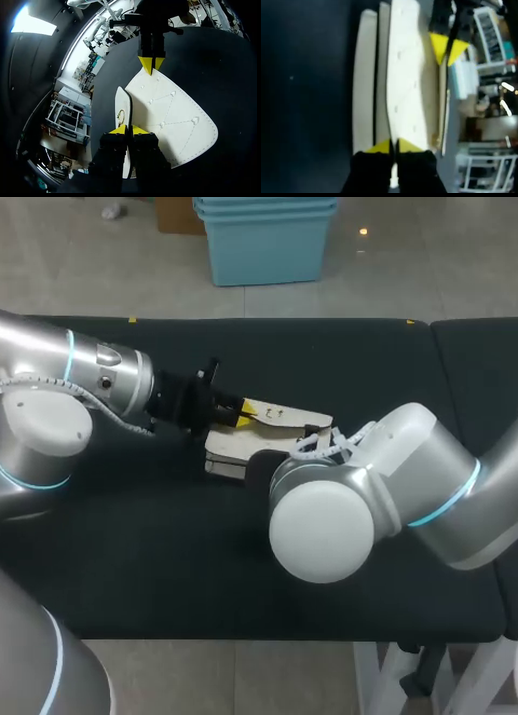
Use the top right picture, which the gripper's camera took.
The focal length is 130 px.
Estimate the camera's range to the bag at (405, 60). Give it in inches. ~4.8 in
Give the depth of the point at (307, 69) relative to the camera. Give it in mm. ~99 mm
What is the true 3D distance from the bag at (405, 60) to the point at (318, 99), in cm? ~9.1 cm
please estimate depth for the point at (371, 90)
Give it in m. ~0.145 m
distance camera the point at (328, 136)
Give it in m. ~0.111 m
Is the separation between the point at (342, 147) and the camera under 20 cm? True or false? True
